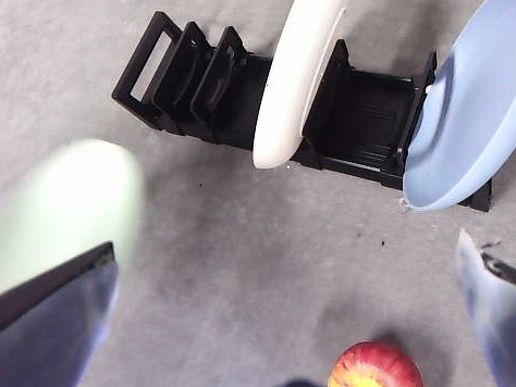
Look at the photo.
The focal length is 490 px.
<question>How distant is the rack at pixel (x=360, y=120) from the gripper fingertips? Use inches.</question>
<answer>The gap between the jaw tips and the rack at pixel (x=360, y=120) is about 15.3 in.</answer>
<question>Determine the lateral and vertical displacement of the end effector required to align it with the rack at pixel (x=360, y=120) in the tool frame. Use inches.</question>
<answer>The sideways and vertical offset from the gripper's axis to the rack at pixel (x=360, y=120) is 2.8 in to the right and 2.8 in down.</answer>
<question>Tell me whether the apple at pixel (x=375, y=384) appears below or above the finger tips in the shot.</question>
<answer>In the shot, the apple at pixel (x=375, y=384) is below the finger tips.</answer>
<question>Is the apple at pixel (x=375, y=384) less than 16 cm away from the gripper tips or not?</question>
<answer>yes</answer>
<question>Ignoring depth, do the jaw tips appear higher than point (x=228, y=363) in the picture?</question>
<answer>Yes.</answer>
